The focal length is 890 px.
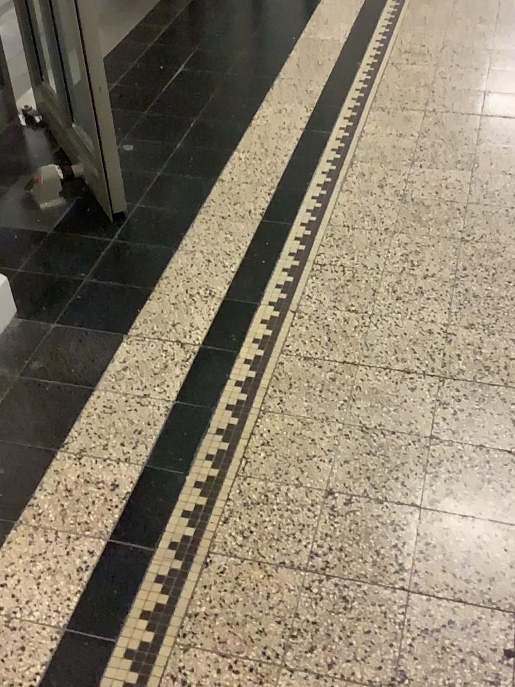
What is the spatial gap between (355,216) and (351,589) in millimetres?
1293

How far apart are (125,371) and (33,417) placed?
25cm

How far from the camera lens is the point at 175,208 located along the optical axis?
2.76 m

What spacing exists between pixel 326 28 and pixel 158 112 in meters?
1.02

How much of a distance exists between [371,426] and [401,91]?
1.74 m

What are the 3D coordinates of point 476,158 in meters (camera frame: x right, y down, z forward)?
(0.73, -0.62, 2.93)

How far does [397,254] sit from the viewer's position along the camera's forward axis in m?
2.53

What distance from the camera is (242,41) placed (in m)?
3.74

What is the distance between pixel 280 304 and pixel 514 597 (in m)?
1.00

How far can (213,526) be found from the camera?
6.09 ft

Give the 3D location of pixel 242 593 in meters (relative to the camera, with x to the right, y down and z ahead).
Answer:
(-0.03, 0.48, 1.73)

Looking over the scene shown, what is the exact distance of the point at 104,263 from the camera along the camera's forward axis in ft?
8.38

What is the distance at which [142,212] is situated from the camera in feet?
9.00

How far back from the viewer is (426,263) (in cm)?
250

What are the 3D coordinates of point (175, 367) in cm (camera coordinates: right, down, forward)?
(-20, 6, 221)

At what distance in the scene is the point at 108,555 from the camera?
71.1 inches

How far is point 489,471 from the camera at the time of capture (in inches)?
75.8
